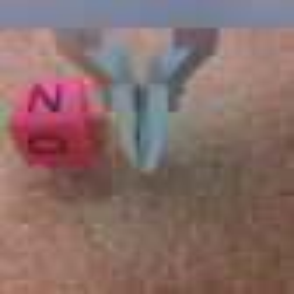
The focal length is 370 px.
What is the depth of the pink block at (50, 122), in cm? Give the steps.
True size: about 4.5 cm
Edges: (50, 78), (50, 162)
Size in the image = 162 - 78 = 84 px
Depth = focal length * true size / size in the image = 370 * 4.5 / 84 = 19.8 cm
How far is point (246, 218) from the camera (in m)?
0.183
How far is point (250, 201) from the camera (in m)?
0.189
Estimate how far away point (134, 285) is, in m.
0.166
